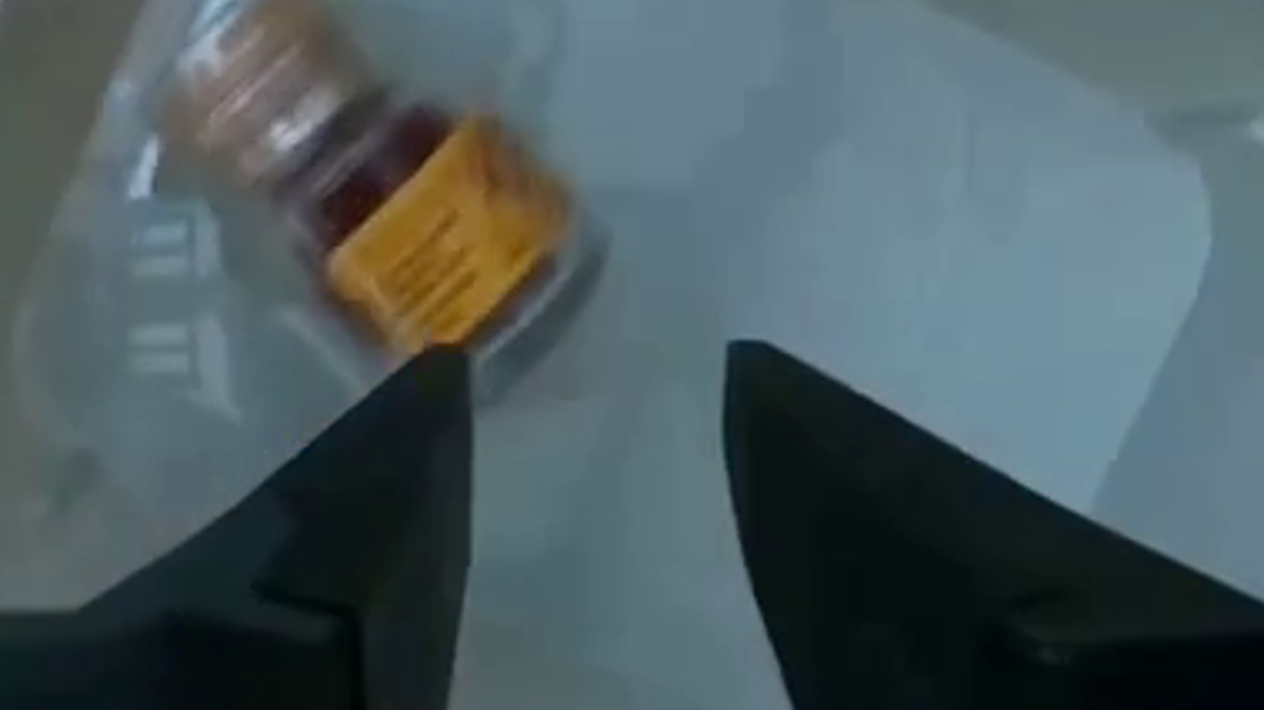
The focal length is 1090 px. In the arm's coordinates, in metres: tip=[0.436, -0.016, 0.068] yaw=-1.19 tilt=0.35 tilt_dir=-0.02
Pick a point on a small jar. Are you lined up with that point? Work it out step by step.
Small jar: pixel (445, 238)
Where the gripper would land: (522, 348)
Gap right in the picture ≈ -0.011 m
Gap up in the picture ≈ 0.015 m
Picture right, in the arm's axes = (cos(yaw), sin(yaw)) = (cos(-1.19), sin(-1.19)) = (0.372, -0.928)
Picture up, in the arm's axes = (-sin(yaw), cos(yaw)) = (0.928, 0.372)
Move = gap right * picture right + gap up * picture up = -0.011 * (0.372, -0.928) + 0.015 * (0.928, 0.372) = (0.010, 0.016) m
Target = tip + move = (0.436, -0.016) + (0.010, 0.016) = (0.446, 0.000) m
Length of the move = sqrt(0.010^2 + 0.016^2) = 0.019 m
Lined up (within 0.02 m)? 0.019 < 0.02, so yes
